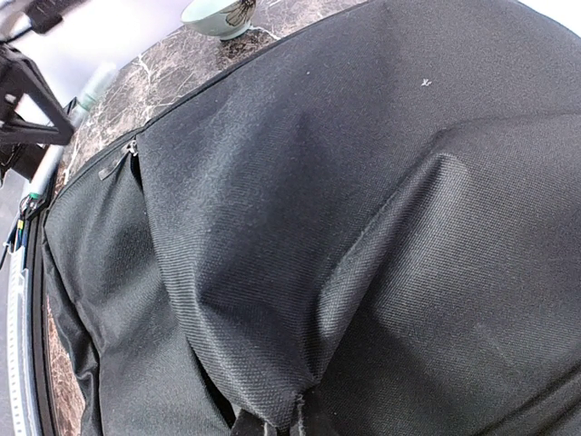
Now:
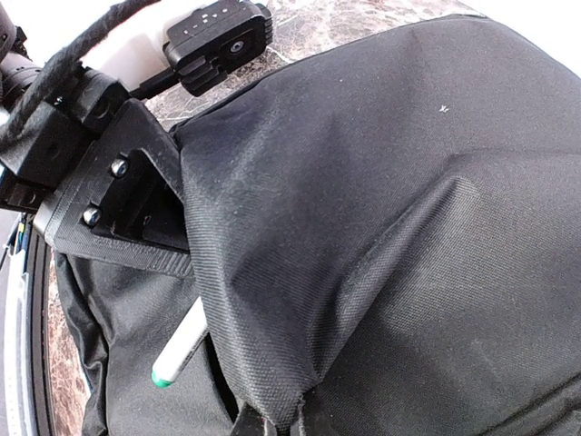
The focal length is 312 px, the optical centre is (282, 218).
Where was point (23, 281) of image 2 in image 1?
[23, 277]
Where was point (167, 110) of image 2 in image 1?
[159, 96]
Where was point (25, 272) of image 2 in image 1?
[25, 268]
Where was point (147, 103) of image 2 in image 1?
[140, 91]
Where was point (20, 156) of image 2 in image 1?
out of view
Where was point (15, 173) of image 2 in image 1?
out of view
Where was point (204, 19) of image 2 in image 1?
out of view
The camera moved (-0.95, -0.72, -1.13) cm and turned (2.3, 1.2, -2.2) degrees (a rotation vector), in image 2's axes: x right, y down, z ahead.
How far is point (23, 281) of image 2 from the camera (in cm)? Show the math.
Same point in image 1: (23, 277)
Lens distortion: too large to triangulate
Depth by eye ~ 34.1 cm
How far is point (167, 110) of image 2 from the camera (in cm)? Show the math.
Same point in image 1: (159, 96)
Lens distortion: too large to triangulate
Depth by eye ~ 40.5 cm
